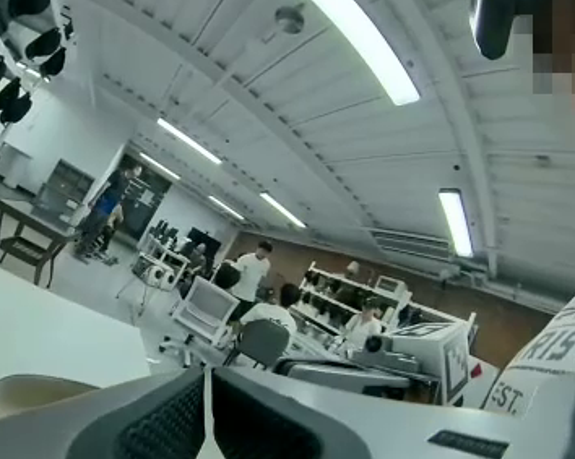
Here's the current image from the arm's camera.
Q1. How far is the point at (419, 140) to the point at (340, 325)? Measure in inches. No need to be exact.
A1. 115 in

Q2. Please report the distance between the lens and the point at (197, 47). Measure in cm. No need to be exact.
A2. 220 cm

